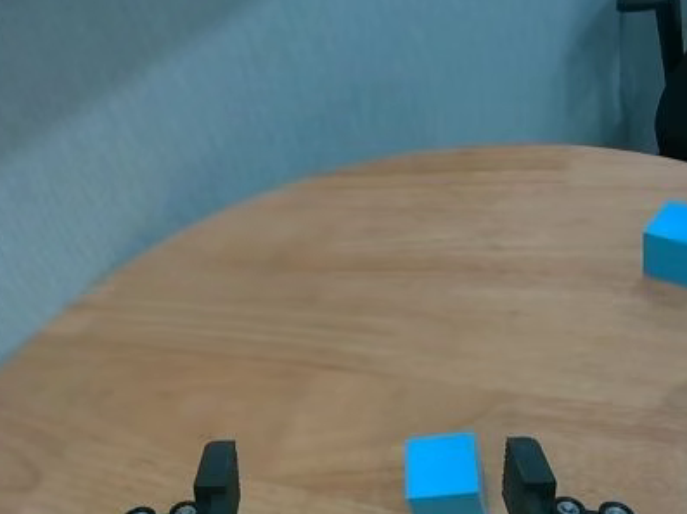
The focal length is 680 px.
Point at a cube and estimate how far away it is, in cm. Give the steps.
Pixel: (445, 495)
Edge pixels: (405, 489), (482, 481)
Size in pixels = sqrt((482 - 405)^2 + (489 - 481)^2) = 77 px
True size: about 3.2 cm
Distance from the camera = focal length * true size / size in pixels = 680 * 3.2 / 77 = 28.3 cm
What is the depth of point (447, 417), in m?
0.34
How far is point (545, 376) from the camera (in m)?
0.34
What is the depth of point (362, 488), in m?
0.32
